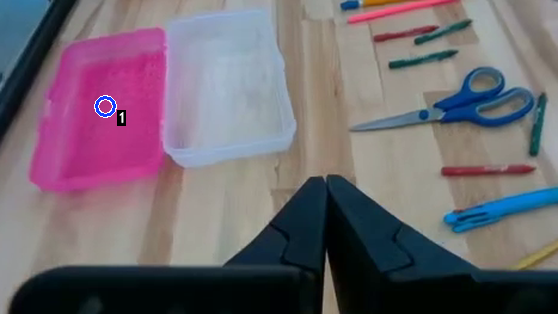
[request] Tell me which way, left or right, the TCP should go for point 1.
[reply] Left
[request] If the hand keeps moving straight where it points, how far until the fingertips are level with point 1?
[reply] ~34.4 cm
